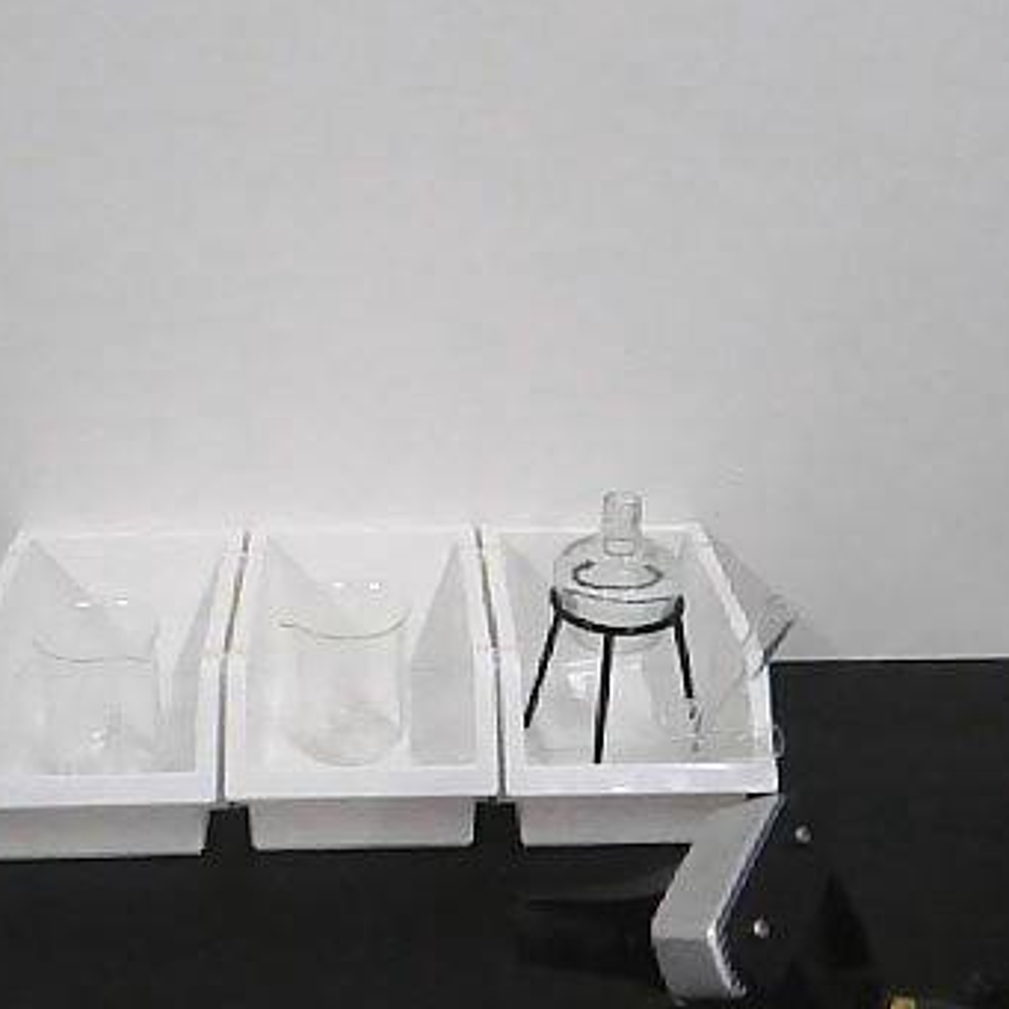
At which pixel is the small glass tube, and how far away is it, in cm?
(756, 664), 83.7 cm
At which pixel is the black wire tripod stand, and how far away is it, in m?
(605, 661), 1.018 m
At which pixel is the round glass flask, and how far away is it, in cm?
(622, 575), 89.4 cm
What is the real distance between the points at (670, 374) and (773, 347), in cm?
6.9
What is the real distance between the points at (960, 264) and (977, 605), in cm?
25.4
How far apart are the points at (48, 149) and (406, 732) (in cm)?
43.1
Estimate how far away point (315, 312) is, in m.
0.94
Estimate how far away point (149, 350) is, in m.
0.94
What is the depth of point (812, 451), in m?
0.99
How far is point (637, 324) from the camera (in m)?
0.95
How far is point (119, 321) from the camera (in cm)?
93.4
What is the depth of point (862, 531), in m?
1.02
